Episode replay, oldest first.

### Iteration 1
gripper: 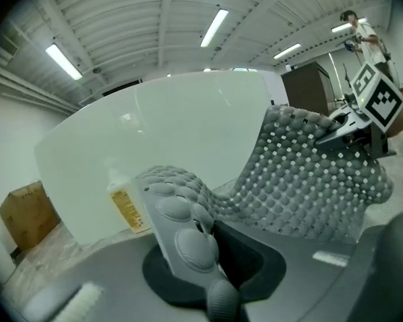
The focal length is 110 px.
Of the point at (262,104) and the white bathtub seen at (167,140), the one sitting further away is the point at (262,104).
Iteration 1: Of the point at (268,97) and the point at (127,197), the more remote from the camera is the point at (268,97).
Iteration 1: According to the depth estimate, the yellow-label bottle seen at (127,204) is 366 mm from the camera.

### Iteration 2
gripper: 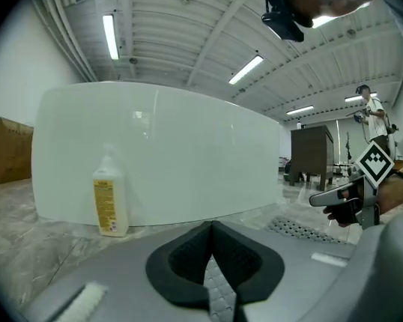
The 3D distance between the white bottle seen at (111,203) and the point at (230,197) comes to 488 mm.
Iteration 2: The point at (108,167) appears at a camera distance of 344 mm.
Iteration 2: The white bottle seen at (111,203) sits 296 mm from the camera.
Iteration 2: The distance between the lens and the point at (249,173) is 564 mm.
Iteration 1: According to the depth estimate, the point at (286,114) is 195 mm from the camera.
